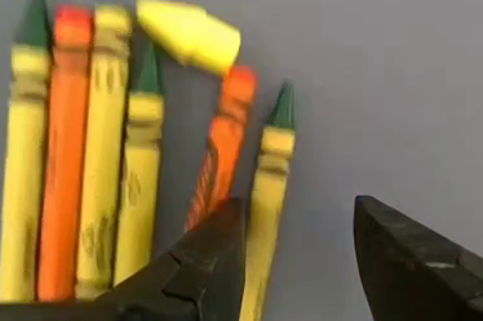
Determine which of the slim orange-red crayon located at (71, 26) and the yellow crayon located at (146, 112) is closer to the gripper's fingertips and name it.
The yellow crayon
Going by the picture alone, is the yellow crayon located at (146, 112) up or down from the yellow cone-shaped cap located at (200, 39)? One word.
Down
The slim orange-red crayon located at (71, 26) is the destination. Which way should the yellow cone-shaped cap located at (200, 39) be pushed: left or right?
Left
